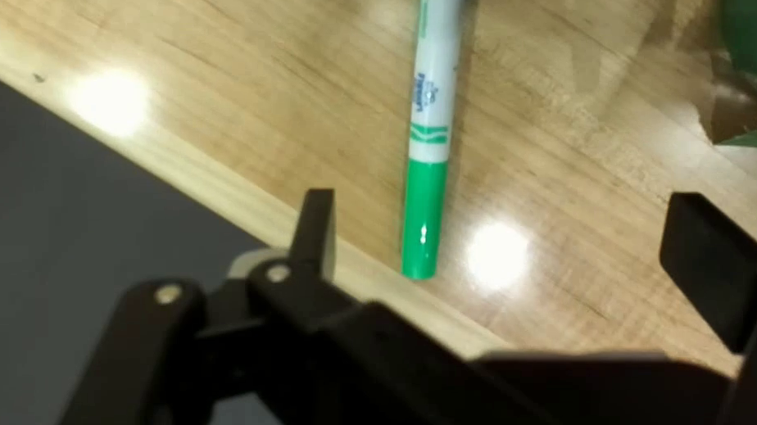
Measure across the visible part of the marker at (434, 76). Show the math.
Actual span: about 1.5 cm
Opposite edges: (414, 75), (457, 79)
Span in the image = sqrt((457 - 414)^2 + (79 - 75)^2) = 43 px
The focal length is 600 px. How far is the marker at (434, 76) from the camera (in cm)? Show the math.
Depth = focal length * actual span / span in the image = 600 * 1.5 / 43 = 20.9 cm
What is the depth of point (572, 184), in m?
0.224
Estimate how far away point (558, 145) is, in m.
0.220
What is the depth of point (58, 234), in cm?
25.5
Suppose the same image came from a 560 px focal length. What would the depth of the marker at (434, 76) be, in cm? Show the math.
Depth = focal length * actual span / span in the image = 560 * 1.5 / 43 = 19.5 cm
